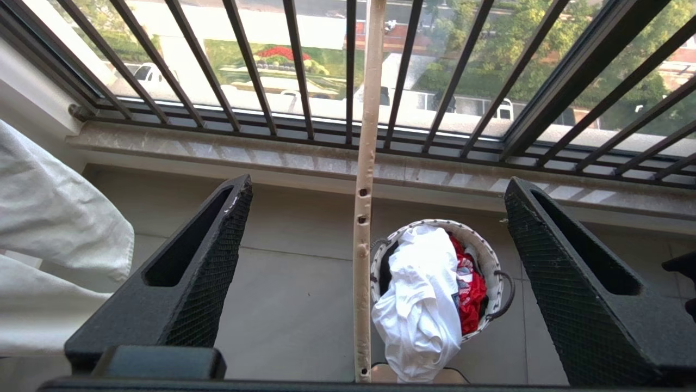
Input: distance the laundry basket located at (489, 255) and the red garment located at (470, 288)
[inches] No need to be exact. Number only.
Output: 5
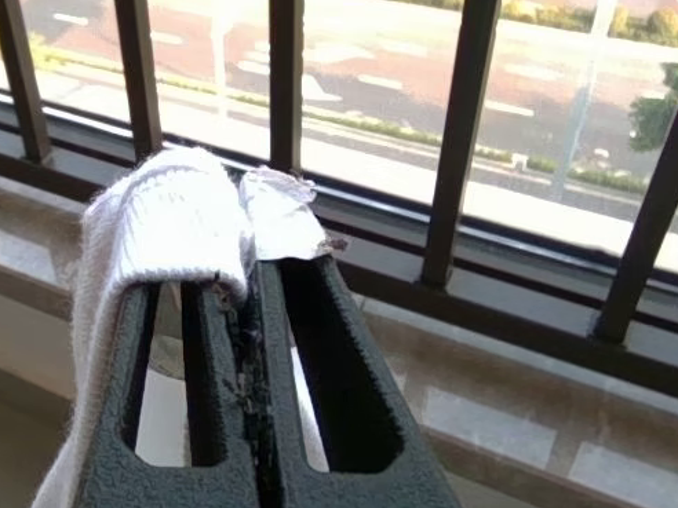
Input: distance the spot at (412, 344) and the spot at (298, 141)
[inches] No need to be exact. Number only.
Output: 8
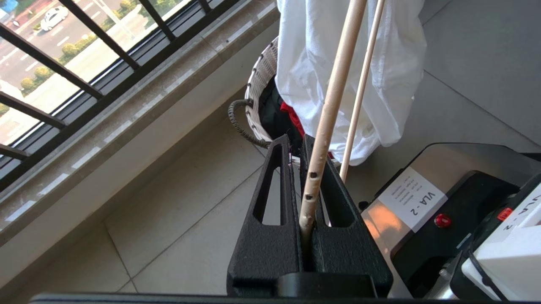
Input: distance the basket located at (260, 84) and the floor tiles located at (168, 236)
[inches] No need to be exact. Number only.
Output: 25
